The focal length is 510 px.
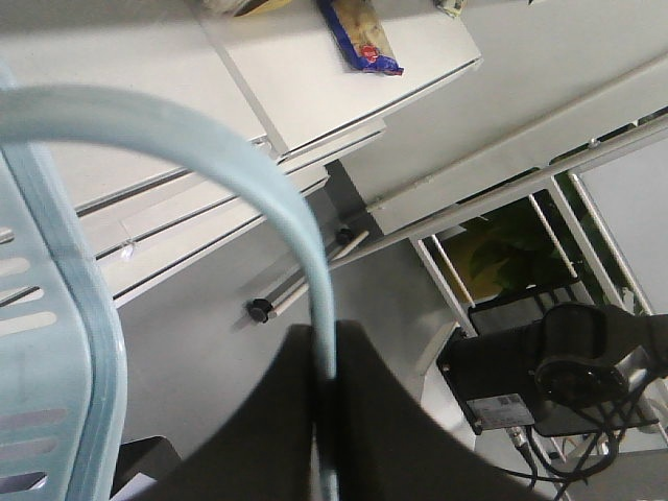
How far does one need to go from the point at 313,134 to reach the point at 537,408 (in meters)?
0.379

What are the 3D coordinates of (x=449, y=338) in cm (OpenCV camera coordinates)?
(15.7, 13.9, 64.1)

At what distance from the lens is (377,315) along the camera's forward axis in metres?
1.761

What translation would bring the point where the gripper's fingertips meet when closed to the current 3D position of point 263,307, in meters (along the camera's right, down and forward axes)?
(-0.150, 0.183, 1.227)

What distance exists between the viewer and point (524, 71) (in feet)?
4.606

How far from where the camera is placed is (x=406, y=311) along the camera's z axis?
190.8 cm

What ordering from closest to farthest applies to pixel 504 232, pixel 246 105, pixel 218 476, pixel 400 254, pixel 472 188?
pixel 218 476 < pixel 246 105 < pixel 472 188 < pixel 504 232 < pixel 400 254

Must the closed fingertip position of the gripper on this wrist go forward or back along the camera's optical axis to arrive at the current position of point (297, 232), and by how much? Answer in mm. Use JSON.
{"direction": "back", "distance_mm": 27}

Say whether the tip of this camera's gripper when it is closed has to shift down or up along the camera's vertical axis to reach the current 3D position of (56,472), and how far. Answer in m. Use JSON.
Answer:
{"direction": "down", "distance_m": 0.088}

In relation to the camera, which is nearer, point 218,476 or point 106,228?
point 218,476

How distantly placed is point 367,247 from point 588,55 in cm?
74.0

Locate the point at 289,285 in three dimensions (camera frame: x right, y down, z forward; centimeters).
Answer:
(-9.0, 17.1, 147.8)

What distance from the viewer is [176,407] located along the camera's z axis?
111.0 cm

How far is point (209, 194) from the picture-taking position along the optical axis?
71.0cm

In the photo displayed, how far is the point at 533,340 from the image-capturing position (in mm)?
516

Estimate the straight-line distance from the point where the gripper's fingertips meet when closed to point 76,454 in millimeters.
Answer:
197

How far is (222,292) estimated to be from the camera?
4.266ft

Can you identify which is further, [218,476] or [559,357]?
[559,357]

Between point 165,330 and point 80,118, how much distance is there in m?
1.129

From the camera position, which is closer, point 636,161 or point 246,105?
point 246,105

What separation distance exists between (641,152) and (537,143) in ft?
1.371

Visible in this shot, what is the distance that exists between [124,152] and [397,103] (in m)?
0.511

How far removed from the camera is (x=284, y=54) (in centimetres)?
64.4

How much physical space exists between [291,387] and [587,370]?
1.486ft

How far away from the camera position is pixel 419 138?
5.291ft

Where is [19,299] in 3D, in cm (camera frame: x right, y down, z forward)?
(-15.2, 3.7, 26.5)

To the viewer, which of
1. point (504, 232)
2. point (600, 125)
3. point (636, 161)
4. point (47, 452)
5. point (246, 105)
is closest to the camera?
point (47, 452)
